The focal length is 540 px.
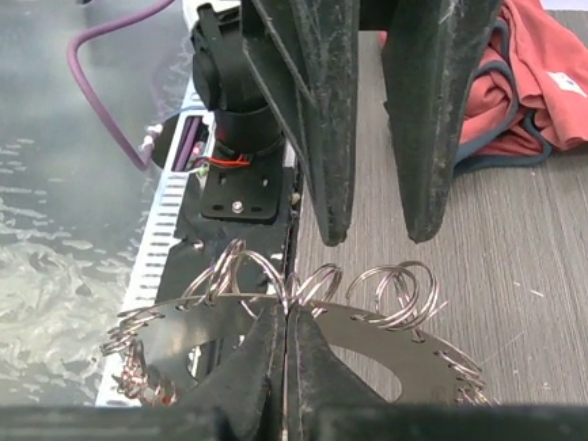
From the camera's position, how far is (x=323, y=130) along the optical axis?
136 millimetres

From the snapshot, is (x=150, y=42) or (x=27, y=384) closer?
(x=27, y=384)

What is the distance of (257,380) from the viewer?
0.090 meters

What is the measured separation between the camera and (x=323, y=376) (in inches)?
3.63

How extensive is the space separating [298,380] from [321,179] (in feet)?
0.223

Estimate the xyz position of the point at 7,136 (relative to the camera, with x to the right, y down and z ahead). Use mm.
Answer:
(-299, -88, 560)

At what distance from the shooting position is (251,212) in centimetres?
47.8

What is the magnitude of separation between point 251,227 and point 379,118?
0.185 metres

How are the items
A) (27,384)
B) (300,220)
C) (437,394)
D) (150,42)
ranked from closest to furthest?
(437,394) < (27,384) < (300,220) < (150,42)

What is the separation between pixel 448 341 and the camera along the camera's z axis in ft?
1.336

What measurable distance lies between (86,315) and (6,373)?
0.072 meters

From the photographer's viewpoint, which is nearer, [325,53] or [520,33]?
[325,53]

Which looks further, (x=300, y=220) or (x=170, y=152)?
(x=170, y=152)

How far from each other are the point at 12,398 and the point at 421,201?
372 mm

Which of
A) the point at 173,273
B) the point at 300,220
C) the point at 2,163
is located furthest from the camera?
the point at 2,163

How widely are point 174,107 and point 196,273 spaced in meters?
0.213

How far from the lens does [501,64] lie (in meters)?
0.495

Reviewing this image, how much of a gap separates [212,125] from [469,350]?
33.4 cm

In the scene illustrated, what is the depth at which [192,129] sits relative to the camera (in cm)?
55.7

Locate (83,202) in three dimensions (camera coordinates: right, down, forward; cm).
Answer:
(-19.8, -1.6, 50.2)

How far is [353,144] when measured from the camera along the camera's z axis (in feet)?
0.455

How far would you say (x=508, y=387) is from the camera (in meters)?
0.383

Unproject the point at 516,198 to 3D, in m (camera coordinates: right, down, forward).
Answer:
(0.203, -0.020, 0.487)
